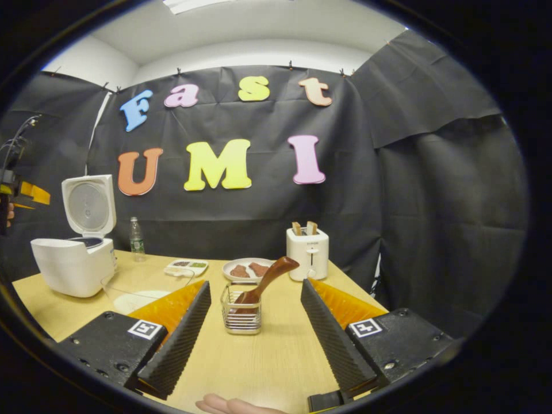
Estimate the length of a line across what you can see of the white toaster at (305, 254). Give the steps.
True size ≈ 13.2 cm
Opposite edges: (286, 254), (328, 254)
Size in the image = 328 - 286 = 42 px
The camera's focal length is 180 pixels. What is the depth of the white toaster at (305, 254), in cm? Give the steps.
Depth = focal length · true size / size in the image = 180 · 13.2 / 42 = 56.6 cm
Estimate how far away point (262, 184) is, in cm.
91.7
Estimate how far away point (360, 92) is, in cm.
86.4
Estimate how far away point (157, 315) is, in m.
0.079
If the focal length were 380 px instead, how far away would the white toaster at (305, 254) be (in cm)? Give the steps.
Depth = focal length · true size / size in the image = 380 · 13.2 / 42 = 119.4 cm
